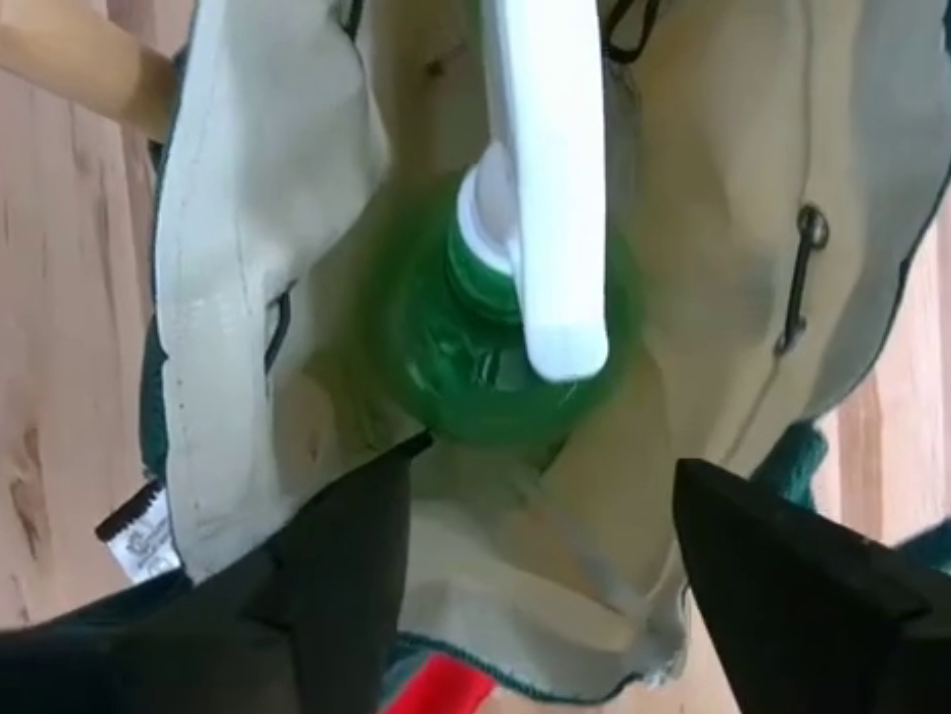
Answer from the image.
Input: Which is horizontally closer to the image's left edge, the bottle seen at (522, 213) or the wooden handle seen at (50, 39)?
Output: The wooden handle
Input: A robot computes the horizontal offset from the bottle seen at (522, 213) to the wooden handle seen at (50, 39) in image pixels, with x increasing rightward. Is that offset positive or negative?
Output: Negative
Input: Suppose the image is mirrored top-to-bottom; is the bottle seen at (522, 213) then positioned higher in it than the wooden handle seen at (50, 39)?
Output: Yes
